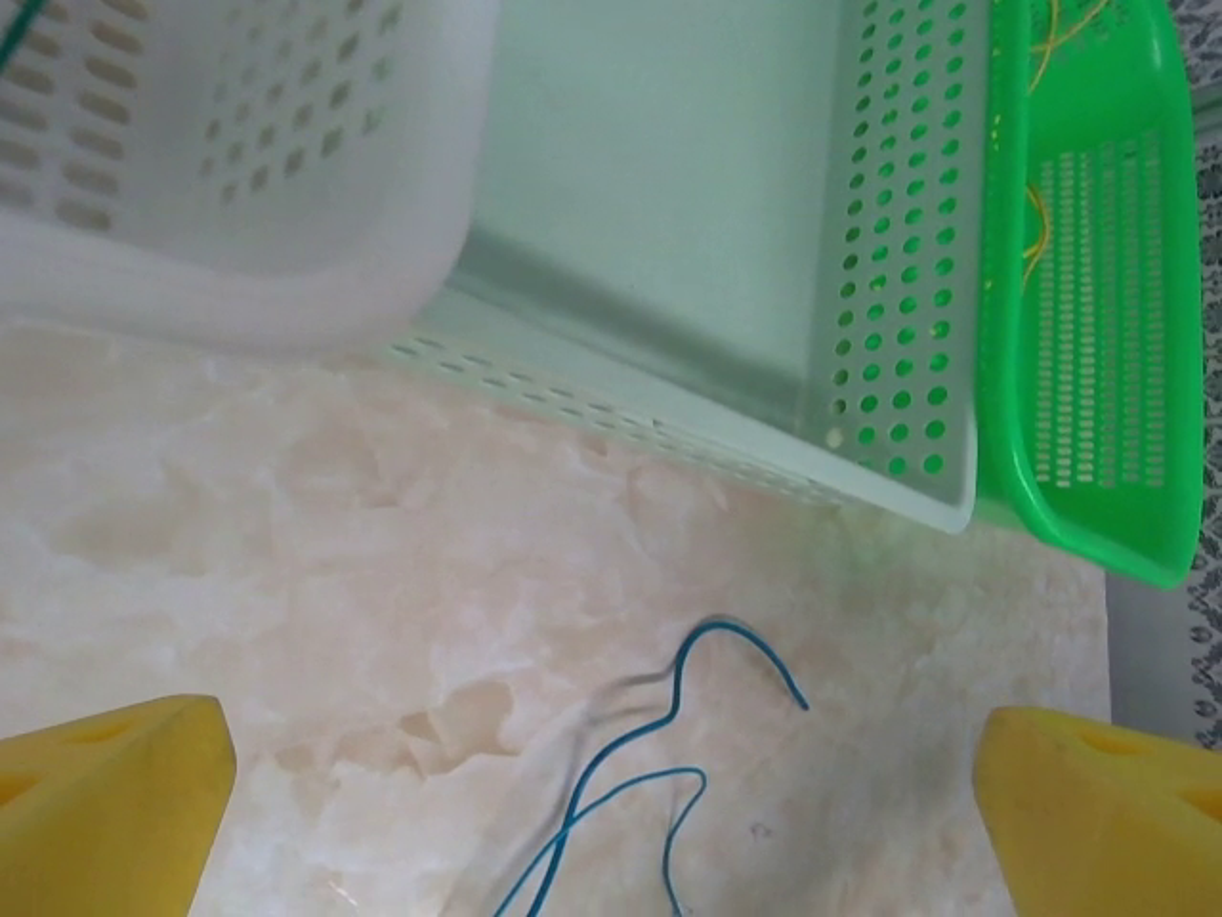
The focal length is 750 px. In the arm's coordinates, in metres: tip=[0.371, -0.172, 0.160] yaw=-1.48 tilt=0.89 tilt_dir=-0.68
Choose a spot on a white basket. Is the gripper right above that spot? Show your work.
White basket: pixel (718, 266)
Where the gripper would land: (253, 643)
Offset right in the picture ≈ 0.181 m
Offset up in the picture ≈ 0.152 m
Picture right, in the arm's axes = (cos(yaw), sin(yaw)) = (cos(-1.48), sin(-1.48)) = (0.091, -0.996)
Picture up, in the arm's axes = (-sin(yaw), cos(yaw)) = (0.996, 0.091)
Move = offset right · picture right + offset up · picture up = 0.181 · (0.091, -0.996) + 0.152 · (0.996, 0.091) = (0.168, -0.166) m
Target = tip + move = (0.371, -0.172) + (0.168, -0.166) = (0.539, -0.338) m
Distance to move = √(0.168² + (-0.166)²) = 0.236 m
Lined up (within 0.02 m)? 0.236 ≥ 0.02, so no
